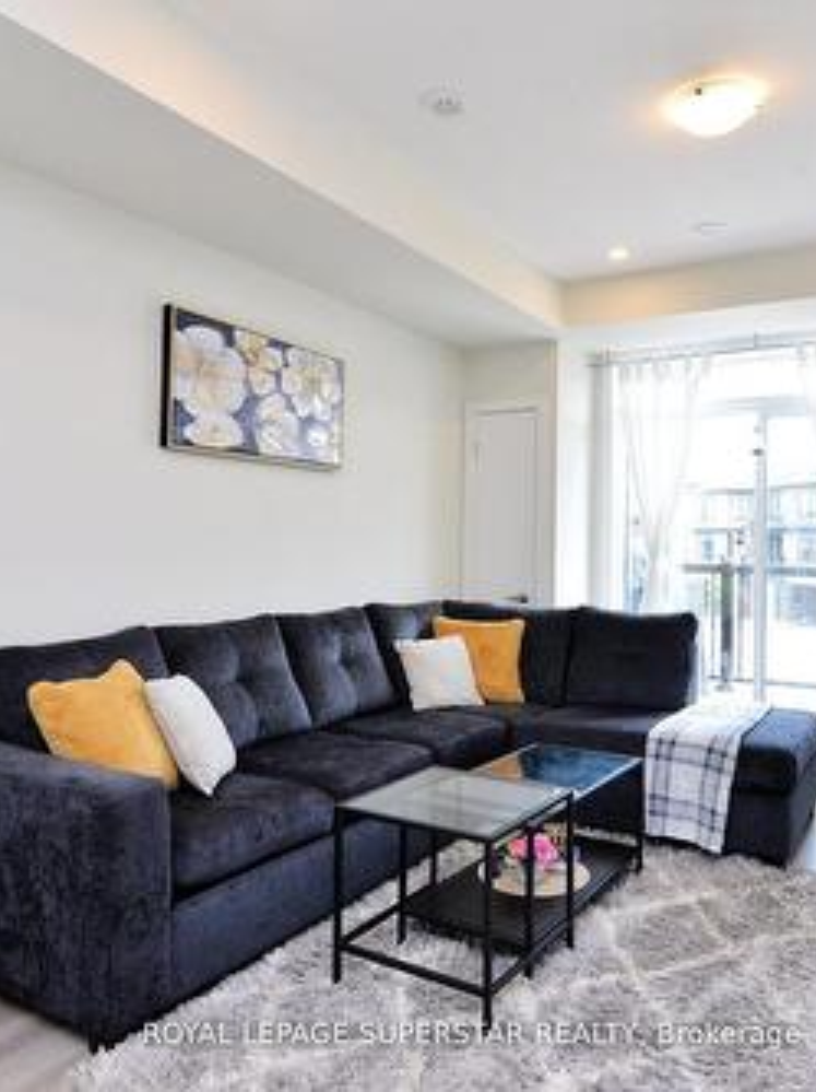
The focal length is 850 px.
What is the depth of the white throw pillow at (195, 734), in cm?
261.0
